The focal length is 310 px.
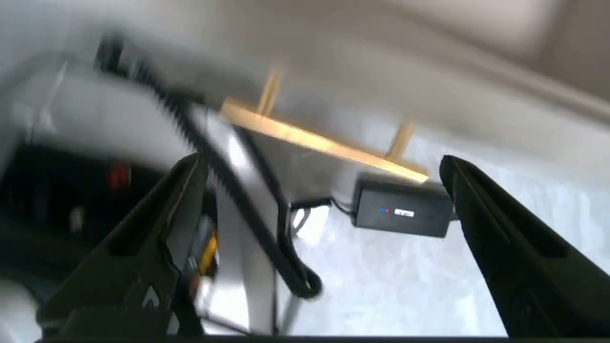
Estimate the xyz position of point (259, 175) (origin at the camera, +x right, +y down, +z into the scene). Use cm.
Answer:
(-6.3, 0.7, 45.4)

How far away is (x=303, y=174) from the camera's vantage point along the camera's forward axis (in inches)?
29.01

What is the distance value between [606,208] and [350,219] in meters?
0.630

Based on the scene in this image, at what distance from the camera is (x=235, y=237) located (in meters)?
0.483

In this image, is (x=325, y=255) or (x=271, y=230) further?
(x=325, y=255)

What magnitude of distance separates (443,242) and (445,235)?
0.115 feet

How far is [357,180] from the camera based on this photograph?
735mm

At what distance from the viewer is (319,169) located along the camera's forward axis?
73.2 centimetres

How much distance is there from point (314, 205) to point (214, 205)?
329 millimetres

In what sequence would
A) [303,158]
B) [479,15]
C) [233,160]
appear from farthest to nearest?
[303,158], [233,160], [479,15]

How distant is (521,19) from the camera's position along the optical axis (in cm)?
25.9

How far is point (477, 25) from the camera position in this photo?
26.2 cm

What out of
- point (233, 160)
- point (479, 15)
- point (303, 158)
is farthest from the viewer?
point (303, 158)

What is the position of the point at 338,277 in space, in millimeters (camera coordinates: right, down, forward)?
(94, 282, 819)

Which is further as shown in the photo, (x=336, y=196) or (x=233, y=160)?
(x=336, y=196)

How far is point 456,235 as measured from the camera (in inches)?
30.52

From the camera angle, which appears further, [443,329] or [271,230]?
[443,329]

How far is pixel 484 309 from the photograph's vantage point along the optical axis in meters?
0.838

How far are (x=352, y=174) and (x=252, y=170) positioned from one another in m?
0.343

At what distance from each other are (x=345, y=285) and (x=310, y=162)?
352mm

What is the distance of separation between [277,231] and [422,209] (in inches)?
15.71

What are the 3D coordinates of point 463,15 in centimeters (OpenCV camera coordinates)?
(13.6, -13.1, 26.1)

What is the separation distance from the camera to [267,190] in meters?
0.463
